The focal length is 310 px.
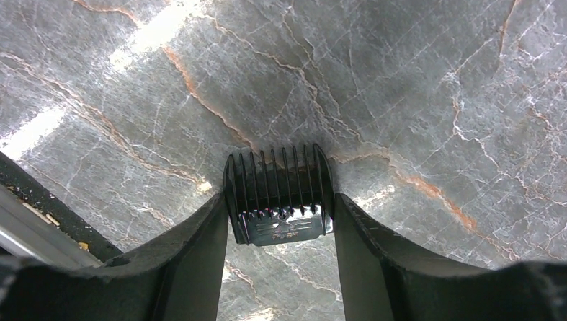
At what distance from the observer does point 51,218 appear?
0.15m

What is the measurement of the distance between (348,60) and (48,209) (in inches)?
6.14

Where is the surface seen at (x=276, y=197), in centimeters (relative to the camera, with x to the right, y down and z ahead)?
(-0.3, 1.7, 14.4)

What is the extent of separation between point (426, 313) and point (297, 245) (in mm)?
115

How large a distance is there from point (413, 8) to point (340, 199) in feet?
0.26

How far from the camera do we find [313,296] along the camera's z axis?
0.612 ft

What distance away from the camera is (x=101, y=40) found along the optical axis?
11.5 cm

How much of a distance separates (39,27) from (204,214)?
0.295 ft

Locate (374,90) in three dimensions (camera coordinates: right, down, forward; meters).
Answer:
(0.037, -0.029, 0.128)

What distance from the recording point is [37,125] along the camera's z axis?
13.0cm

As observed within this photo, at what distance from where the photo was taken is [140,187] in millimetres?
146

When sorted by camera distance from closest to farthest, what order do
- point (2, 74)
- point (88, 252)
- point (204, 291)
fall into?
point (204, 291)
point (2, 74)
point (88, 252)

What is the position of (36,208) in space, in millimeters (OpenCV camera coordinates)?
(-121, 24, 152)

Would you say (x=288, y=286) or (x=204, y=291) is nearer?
(x=204, y=291)

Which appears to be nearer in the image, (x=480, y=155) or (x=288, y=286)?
(x=480, y=155)

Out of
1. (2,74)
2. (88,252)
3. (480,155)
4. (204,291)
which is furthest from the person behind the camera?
(88,252)

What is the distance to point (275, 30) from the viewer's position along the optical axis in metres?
0.12

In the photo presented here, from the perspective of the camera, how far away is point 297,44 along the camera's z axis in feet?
0.39

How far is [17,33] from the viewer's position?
113mm

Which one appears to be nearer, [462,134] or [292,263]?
[462,134]

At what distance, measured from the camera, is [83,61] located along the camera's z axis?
11.9 centimetres

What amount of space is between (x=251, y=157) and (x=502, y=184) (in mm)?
125
